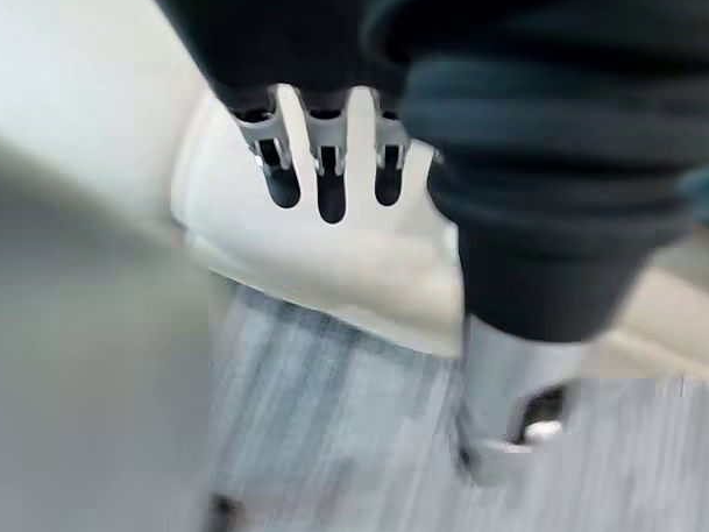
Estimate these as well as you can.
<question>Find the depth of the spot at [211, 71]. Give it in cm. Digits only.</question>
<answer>7.4</answer>
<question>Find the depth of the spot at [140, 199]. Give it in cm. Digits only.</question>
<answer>26.3</answer>
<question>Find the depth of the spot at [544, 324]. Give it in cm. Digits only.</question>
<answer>6.7</answer>
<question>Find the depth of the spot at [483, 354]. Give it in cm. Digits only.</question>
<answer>8.1</answer>
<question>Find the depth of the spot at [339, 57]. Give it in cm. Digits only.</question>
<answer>6.2</answer>
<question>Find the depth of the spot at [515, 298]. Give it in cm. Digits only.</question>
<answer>6.7</answer>
